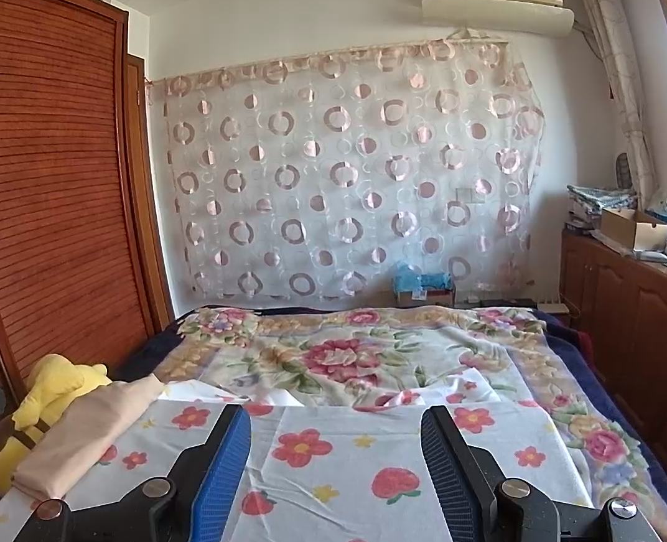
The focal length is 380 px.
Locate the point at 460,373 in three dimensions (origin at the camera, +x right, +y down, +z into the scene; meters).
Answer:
(0.326, 0.256, 0.915)

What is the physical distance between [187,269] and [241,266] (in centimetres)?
37.0

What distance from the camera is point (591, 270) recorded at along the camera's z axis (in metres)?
1.62

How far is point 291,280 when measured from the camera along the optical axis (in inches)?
87.04

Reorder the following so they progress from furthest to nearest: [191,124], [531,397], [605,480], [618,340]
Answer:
[191,124]
[618,340]
[531,397]
[605,480]

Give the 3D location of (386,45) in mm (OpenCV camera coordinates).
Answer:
(289, -1276, 1868)

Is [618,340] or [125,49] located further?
[618,340]

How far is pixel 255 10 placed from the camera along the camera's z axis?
1932 millimetres

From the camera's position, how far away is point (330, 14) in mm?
1887

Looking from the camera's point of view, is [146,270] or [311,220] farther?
[311,220]

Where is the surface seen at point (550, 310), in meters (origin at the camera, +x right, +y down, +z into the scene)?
(1.191, 0.188, 1.852)

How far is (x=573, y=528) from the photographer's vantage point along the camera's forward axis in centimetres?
5.4

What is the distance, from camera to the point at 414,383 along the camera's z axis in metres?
0.91

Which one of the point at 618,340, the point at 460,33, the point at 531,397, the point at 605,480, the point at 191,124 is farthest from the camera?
the point at 191,124

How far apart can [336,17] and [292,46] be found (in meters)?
0.31

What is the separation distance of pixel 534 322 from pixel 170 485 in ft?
4.43

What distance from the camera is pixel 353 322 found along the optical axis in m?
1.38

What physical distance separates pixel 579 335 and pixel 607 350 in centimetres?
62.9

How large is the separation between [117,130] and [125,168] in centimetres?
15.1

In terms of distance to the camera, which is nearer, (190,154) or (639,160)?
(639,160)

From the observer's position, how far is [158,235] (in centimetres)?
225.1

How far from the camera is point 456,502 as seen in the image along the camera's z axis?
2.86 inches

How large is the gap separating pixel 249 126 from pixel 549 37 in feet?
6.14
